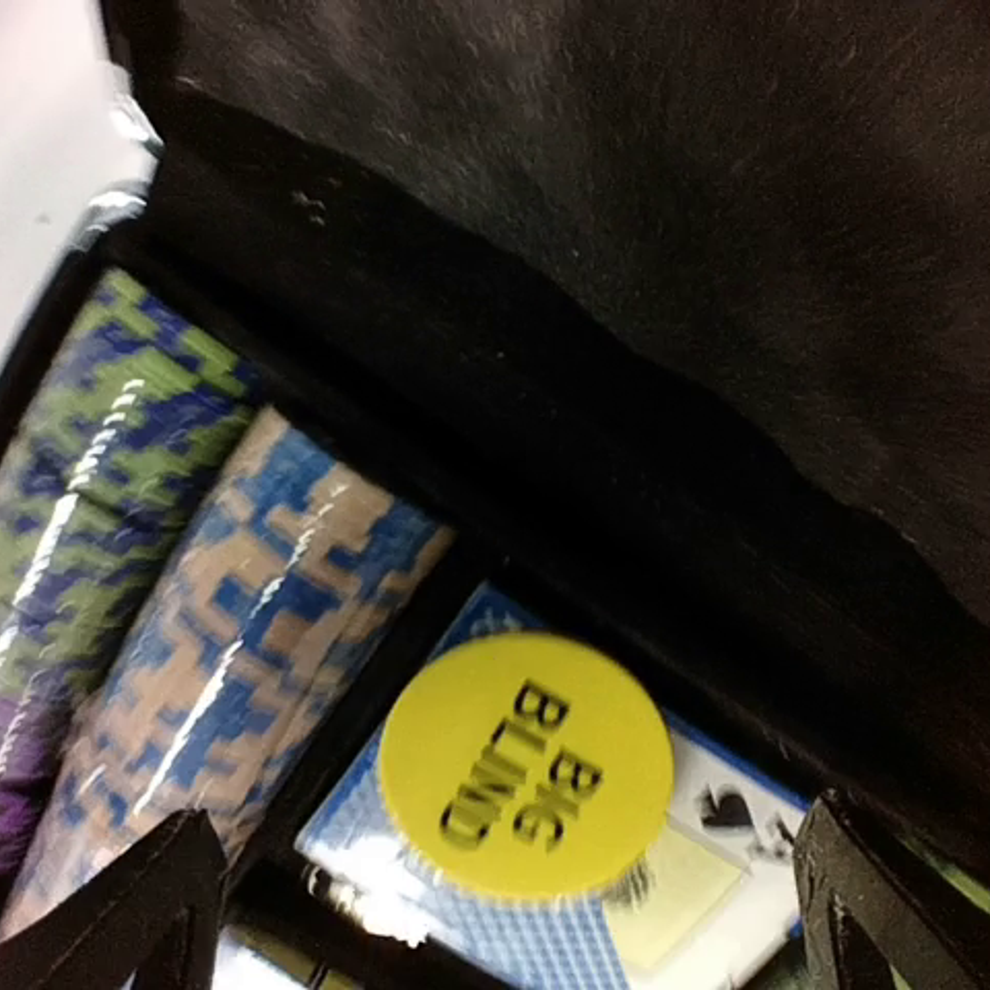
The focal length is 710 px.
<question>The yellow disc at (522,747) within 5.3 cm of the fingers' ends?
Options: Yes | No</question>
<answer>Yes</answer>
